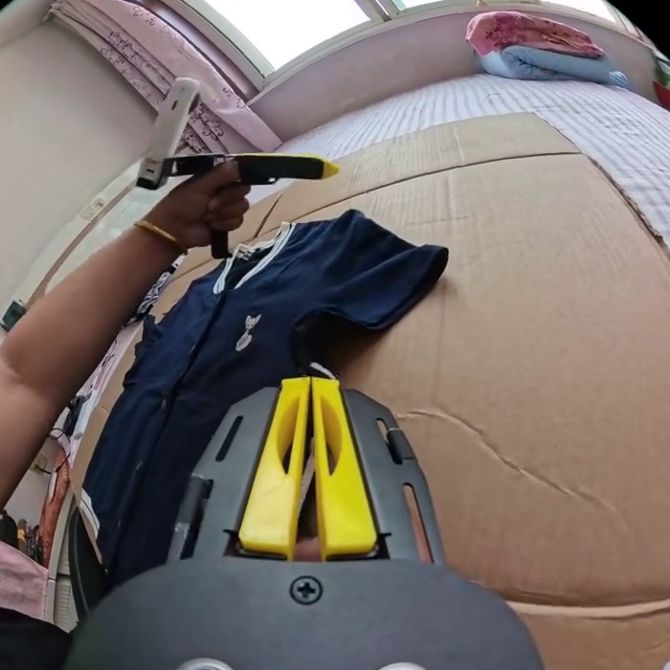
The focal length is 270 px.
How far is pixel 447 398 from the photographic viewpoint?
187 millimetres

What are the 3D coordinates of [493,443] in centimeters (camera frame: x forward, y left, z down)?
(15.1, -10.6, 6.6)

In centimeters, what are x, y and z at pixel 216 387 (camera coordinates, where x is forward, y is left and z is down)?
(32.8, 15.6, 6.5)

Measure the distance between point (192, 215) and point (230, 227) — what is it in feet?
0.15

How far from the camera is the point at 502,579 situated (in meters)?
0.10

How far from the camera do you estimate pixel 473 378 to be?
0.611ft

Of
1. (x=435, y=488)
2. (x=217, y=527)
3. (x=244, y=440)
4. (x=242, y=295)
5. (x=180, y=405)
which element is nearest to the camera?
(x=217, y=527)

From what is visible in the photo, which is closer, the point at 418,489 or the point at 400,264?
the point at 418,489

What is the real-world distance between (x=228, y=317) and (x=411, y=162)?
0.46m

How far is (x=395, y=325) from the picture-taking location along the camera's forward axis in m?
0.25

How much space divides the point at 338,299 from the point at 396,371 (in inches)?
4.65

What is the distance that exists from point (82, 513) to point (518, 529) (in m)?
0.80

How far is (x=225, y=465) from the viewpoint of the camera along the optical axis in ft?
0.22

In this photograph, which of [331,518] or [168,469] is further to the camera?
[168,469]

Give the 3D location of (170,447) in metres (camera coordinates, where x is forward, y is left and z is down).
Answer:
(0.301, 0.225, 0.147)

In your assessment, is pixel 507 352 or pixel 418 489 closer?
pixel 418 489

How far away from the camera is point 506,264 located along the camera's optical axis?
0.23 m

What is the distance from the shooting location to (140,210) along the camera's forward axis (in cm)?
149.8

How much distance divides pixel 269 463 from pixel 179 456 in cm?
29.9

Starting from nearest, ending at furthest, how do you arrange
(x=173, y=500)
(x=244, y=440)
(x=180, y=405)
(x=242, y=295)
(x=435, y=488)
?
1. (x=244, y=440)
2. (x=435, y=488)
3. (x=173, y=500)
4. (x=180, y=405)
5. (x=242, y=295)

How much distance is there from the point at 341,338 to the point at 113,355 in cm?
114.1

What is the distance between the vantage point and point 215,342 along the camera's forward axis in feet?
1.31

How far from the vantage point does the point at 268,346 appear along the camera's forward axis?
0.32 meters
